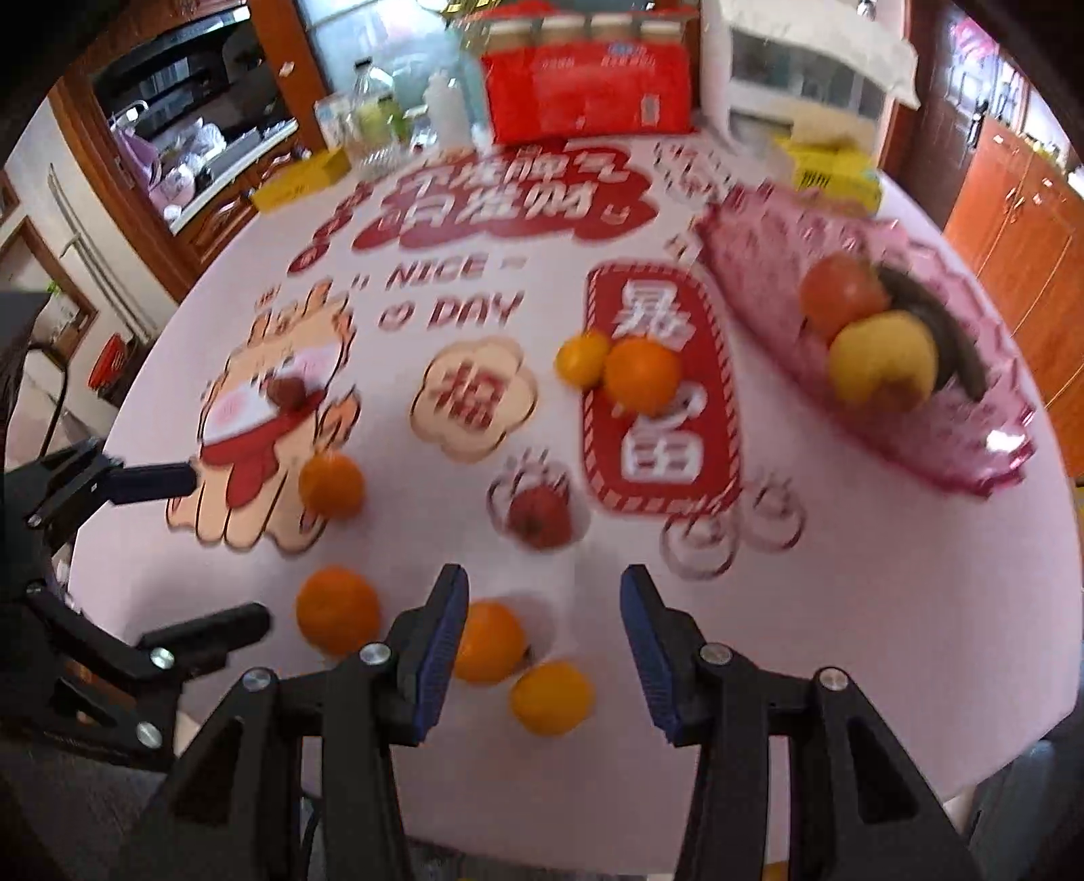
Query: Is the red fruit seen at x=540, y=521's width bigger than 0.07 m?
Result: No.
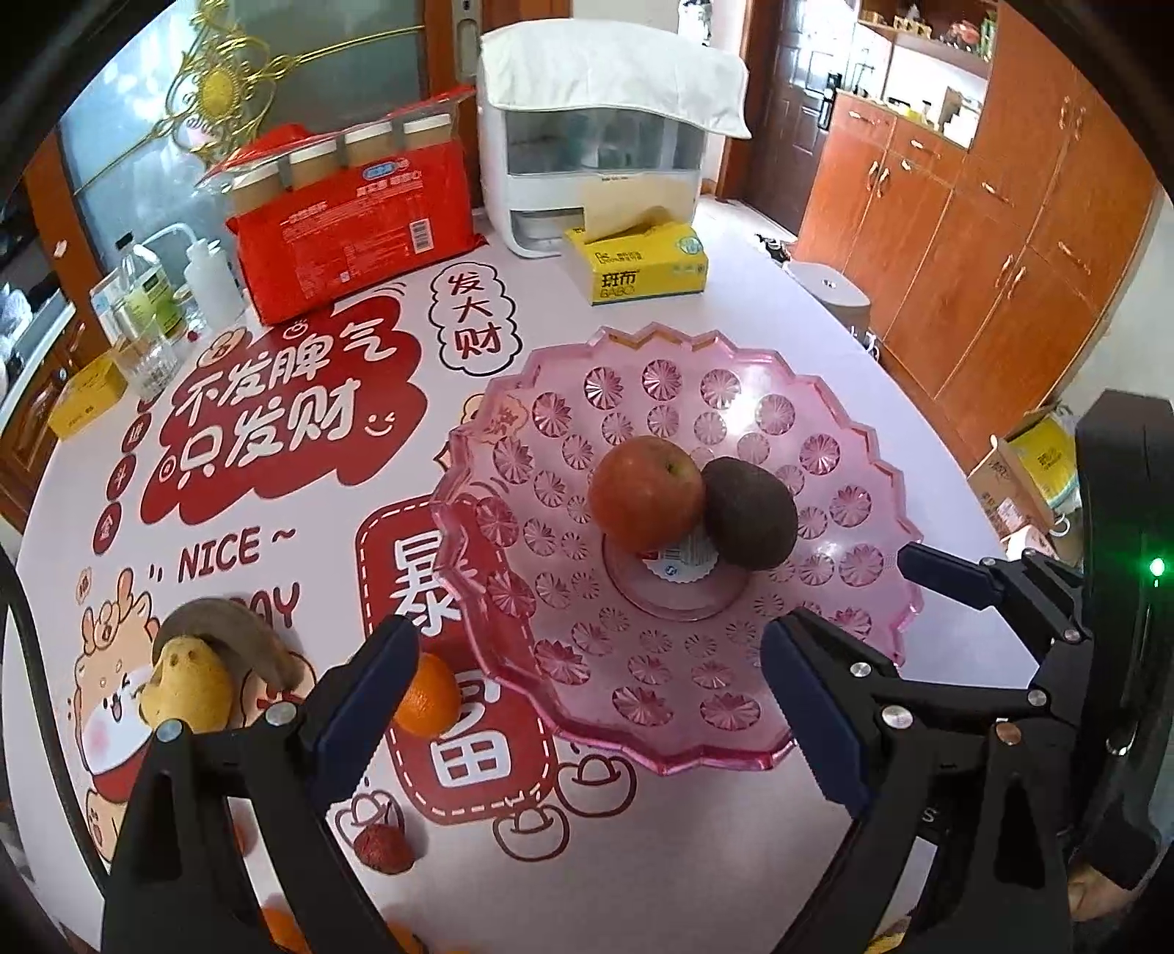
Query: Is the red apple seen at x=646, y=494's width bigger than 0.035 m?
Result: Yes.
